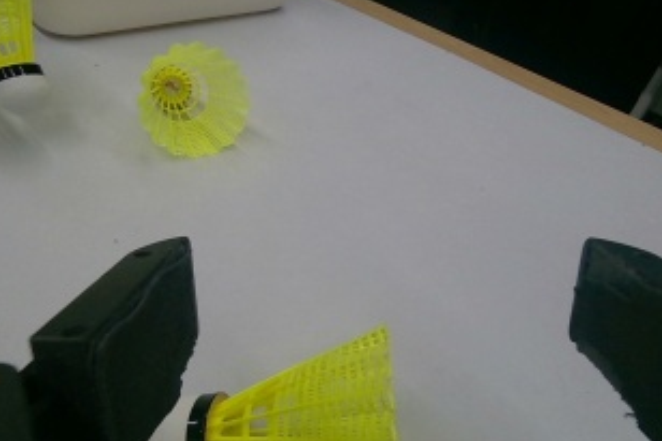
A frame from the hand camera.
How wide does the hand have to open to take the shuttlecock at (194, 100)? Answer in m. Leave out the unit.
0.062
